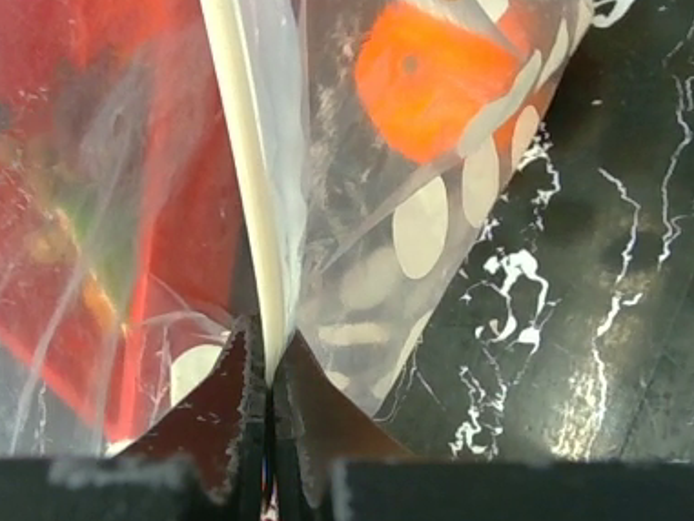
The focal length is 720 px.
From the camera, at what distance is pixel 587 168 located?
287 millimetres

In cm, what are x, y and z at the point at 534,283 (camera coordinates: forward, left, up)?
(30.5, -7.7, -0.9)

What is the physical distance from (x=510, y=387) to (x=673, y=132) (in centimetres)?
12.2

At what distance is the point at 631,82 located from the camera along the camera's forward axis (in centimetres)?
27.3

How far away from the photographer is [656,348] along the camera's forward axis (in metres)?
0.275

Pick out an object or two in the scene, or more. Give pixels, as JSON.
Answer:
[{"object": "orange fruit", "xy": [438, 81]}]

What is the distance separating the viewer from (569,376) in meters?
0.298

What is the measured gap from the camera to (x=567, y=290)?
296 mm

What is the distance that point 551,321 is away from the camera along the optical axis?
11.87 inches

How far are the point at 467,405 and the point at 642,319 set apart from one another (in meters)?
0.089

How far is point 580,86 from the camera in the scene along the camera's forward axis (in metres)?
0.286

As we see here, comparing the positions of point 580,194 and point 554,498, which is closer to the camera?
point 554,498

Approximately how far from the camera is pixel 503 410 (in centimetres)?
32.0

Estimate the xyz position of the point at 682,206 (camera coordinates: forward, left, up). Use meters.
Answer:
(0.265, -0.119, 0.019)

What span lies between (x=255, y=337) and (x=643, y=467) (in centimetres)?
10.0

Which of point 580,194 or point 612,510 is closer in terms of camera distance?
point 612,510

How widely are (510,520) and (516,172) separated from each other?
11.23 inches
